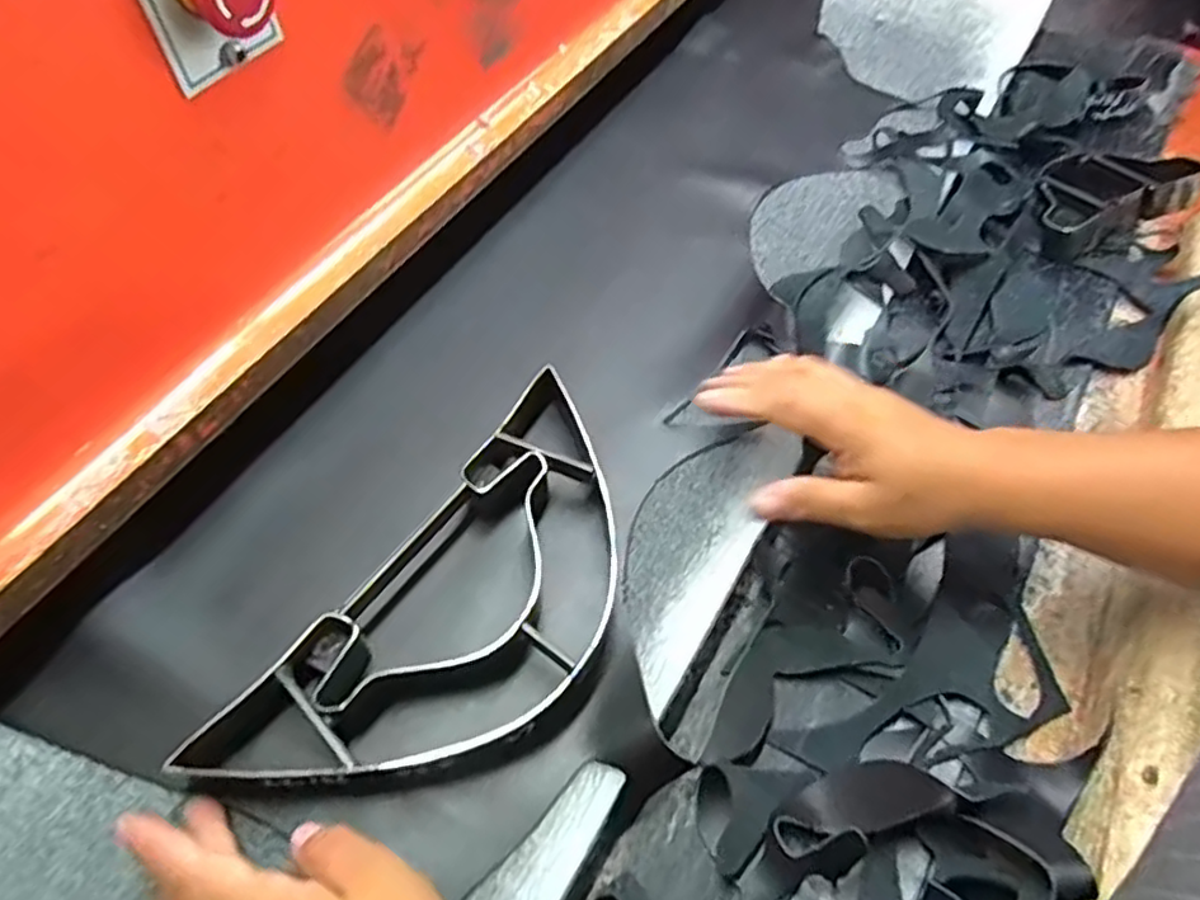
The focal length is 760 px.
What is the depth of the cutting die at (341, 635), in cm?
39.0
